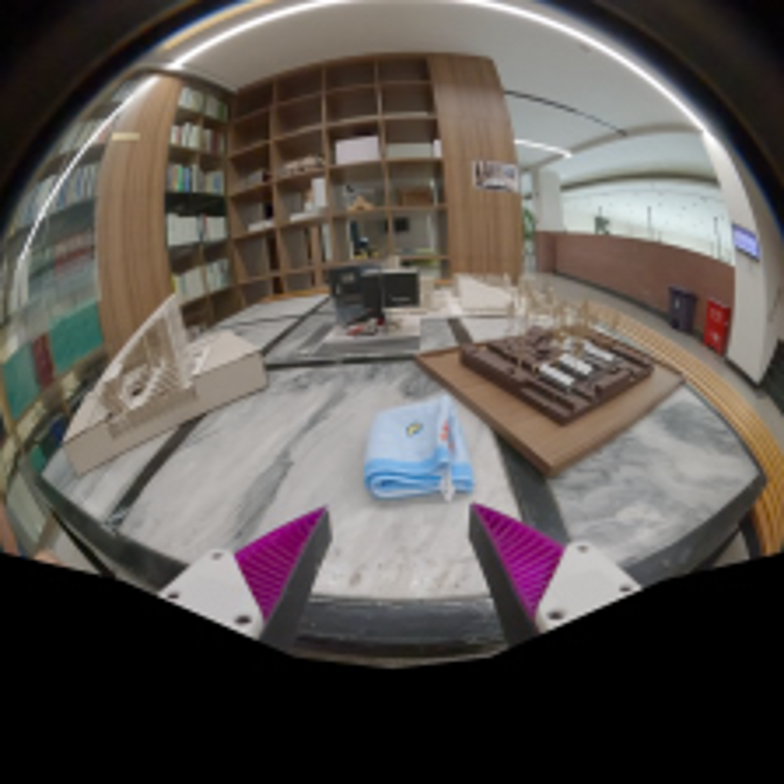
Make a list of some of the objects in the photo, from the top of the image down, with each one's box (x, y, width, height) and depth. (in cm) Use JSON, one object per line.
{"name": "brown architectural model", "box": [280, 154, 46, 24], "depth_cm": 223.9}
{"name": "brown architectural model", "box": [346, 196, 28, 18], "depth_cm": 246.9}
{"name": "white architectural model", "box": [455, 273, 59, 42], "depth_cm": 116.2}
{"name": "brown architectural model", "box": [462, 329, 192, 95], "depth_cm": 53.9}
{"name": "wooden board", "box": [416, 350, 266, 126], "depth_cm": 38.1}
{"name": "folded blue towel", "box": [364, 396, 108, 104], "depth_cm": 36.8}

